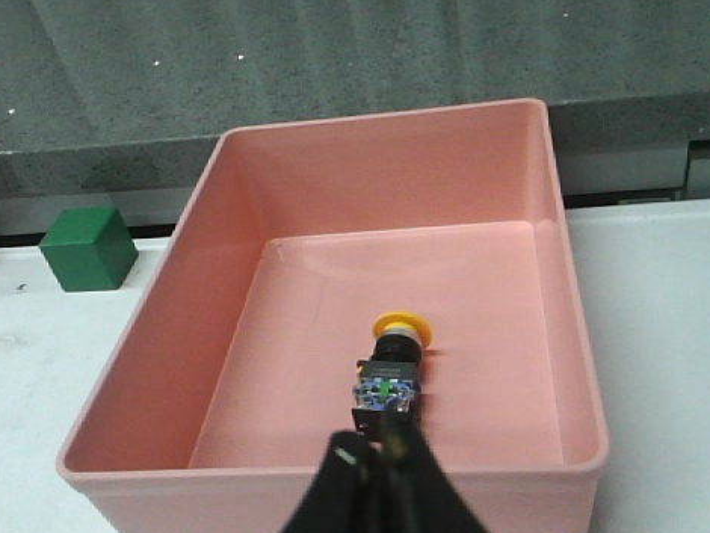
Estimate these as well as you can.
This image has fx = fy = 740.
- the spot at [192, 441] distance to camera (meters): 0.454
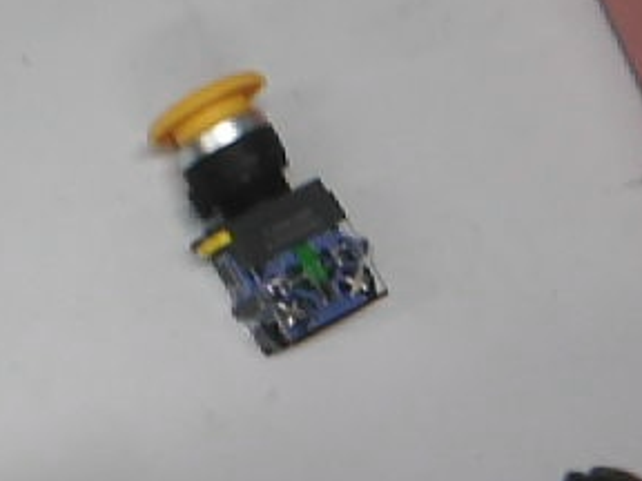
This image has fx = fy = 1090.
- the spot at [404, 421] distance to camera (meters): 0.321
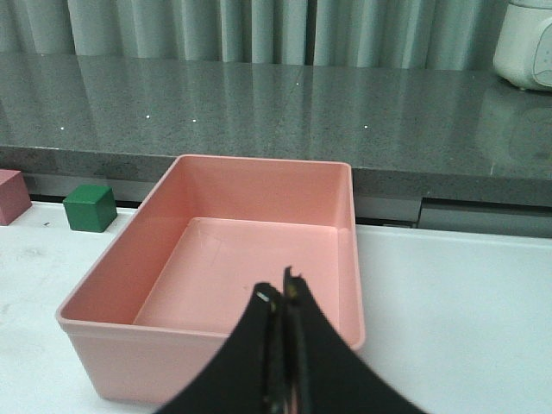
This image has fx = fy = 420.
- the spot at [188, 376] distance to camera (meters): 0.342
